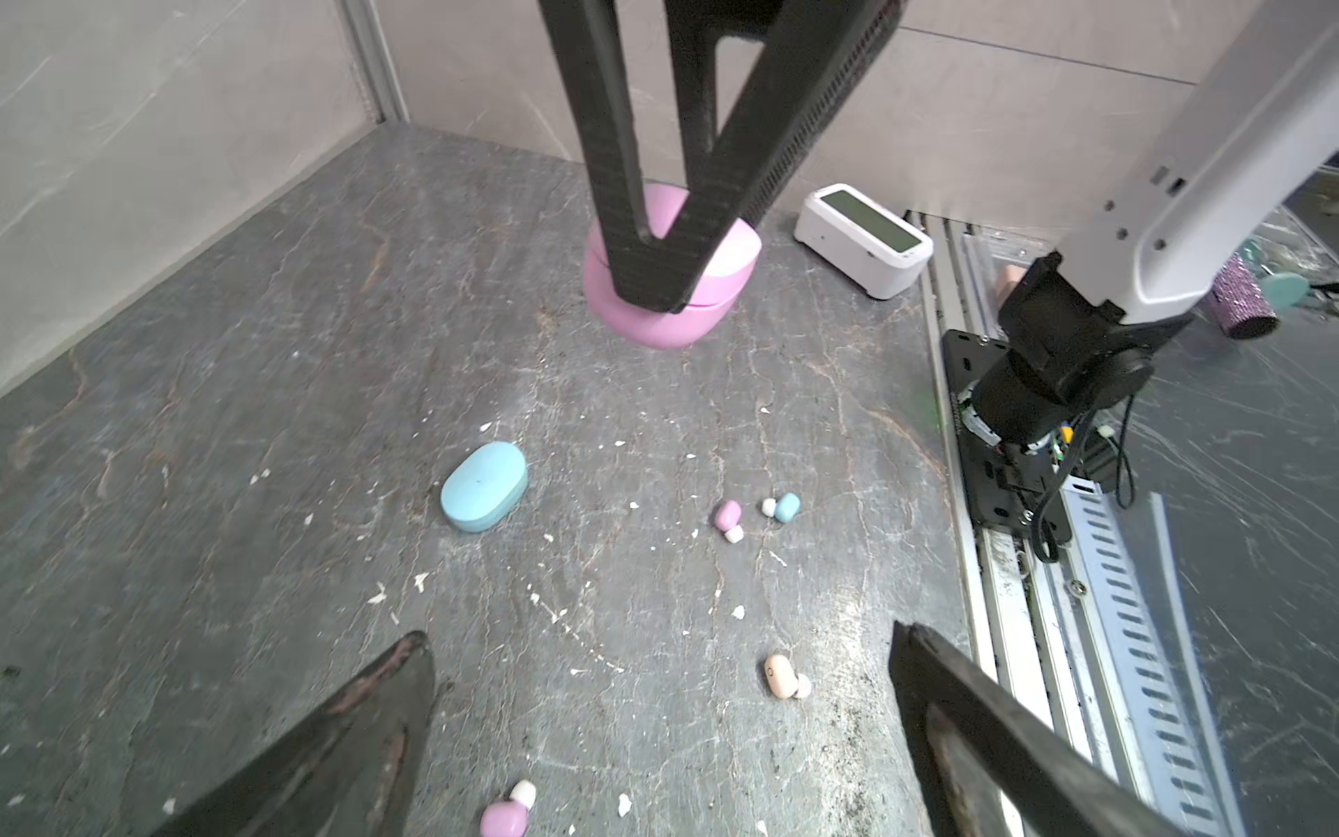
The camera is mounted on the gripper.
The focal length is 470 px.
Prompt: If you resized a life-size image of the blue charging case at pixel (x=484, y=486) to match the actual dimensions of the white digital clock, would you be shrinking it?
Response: No.

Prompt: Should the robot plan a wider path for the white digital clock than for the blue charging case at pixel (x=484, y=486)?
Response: Yes.

